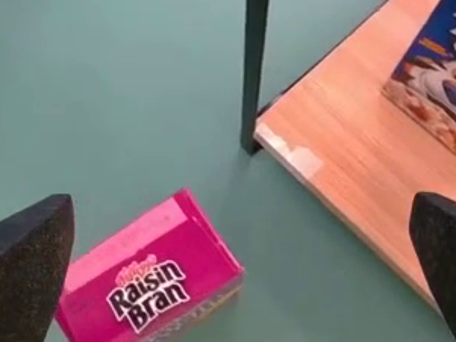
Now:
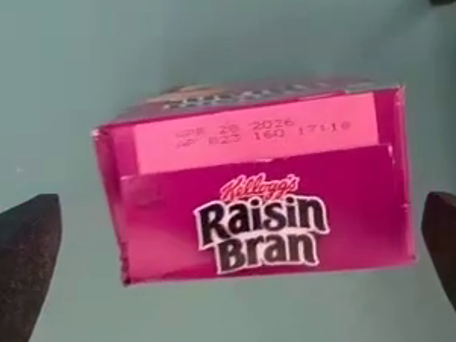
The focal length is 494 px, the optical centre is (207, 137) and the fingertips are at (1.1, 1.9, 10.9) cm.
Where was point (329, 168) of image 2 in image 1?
[168, 242]
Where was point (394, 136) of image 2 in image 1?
[196, 212]
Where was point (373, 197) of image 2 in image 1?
[199, 247]
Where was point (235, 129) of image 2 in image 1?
[111, 247]
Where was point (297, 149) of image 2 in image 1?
[146, 241]
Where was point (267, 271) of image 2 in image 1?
[162, 319]
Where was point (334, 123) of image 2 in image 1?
[160, 219]
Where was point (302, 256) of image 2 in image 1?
[177, 297]
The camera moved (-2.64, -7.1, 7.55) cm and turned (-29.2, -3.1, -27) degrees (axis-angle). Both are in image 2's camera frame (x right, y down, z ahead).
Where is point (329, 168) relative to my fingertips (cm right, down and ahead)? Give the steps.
Same point in image 1: (168, 242)
Lens distortion: small
Corrected for the turn = (168, 242) rotated by (29.2, 3.1, 27) degrees = (210, -30)
Disparity in y = -30 - 168 = -198 px
Pixels from centre = -30 - 137 = -167 px
Depth = (focal length * move down - pixels from centre * move ahead) / disparity = (494 * (-7.1) - (-167) * 7.55) / (-198) = (-3507.4 - (-1260.85)) / (-198) = -2246.55 / (-198) = 11.3 cm
Right of the camera = (x - centre x) * depth / focal length = (329 - 207) * 11.3 / 494 = 2.8 cm
Down from the camera = (y - centre y) * depth / focal length = (168 - 137) * 11.3 / 494 = 0.7 cm
From the fingertips = (right, down, depth) - fingertips = (2.8, 0.7, 11.3) - (1.1, 1.9, 10.9) = (1.7, -1.2, 0.4) cm
Between the fingers? maybe
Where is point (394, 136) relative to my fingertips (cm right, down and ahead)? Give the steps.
Same point in image 1: (196, 212)
Lens distortion: small
Corrected for the turn = (196, 212) rotated by (29.2, 3.1, 27) degrees = (250, -46)
Disparity in y = -46 - 136 = -182 px
Pixels from centre = -46 - 137 = -183 px
Depth = (focal length * move down - pixels from centre * move ahead) / disparity = (494 * (-7.1) - (-183) * 7.55) / (-182) = (-3507.4 - (-1381.65)) / (-182) = -2125.75 / (-182) = 11.7 cm
Right of the camera = (x - centre x) * depth / focal length = (394 - 207) * 11.7 / 494 = 4.4 cm
Down from the camera = (y - centre y) * depth / focal length = (136 - 137) * 11.7 / 494 = 0.0 cm
From the fingertips = (right, down, depth) - fingertips = (4.4, 0.0, 11.7) - (1.1, 1.9, 10.9) = (3.3, -1.9, 0.8) cm
Between the fingers? maybe
